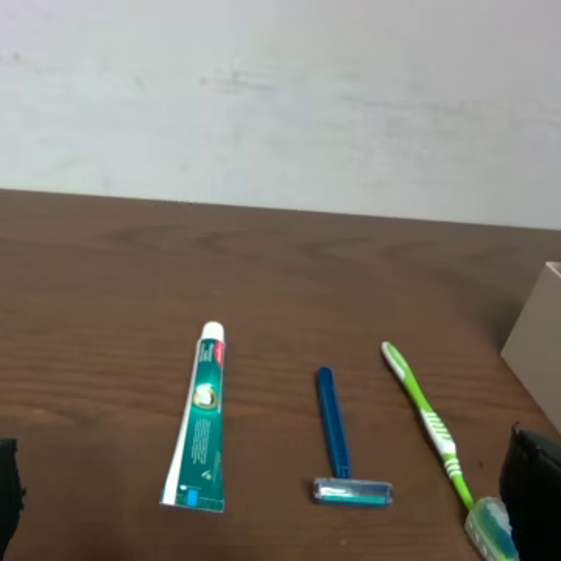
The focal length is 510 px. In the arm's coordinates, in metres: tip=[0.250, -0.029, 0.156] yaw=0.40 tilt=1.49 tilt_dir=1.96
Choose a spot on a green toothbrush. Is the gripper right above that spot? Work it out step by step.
Green toothbrush: at (488, 524)
Where the gripper would land: below the picture
Error right in the picture ≈ 0.151 m
Error up in the picture ≈ 0.098 m
Picture right, in the arm's axes = (cos(yaw), sin(yaw)) = (cos(0.40), sin(0.40)) = (0.921, 0.389)
Picture up, in the arm's axes = (-sin(yaw), cos(yaw)) = (-0.389, 0.921)
Move = error right × picture right + error up × picture up = 0.151 × (0.921, 0.389) + 0.098 × (-0.389, 0.921) = (0.101, 0.149) m
Target = tip + move = (0.250, -0.029) + (0.101, 0.149) = (0.351, 0.120) m
Distance to move = √(0.101² + 0.149²) = 0.180 m
Lined up (within 0.02 m)? 0.180 ≥ 0.02, so no
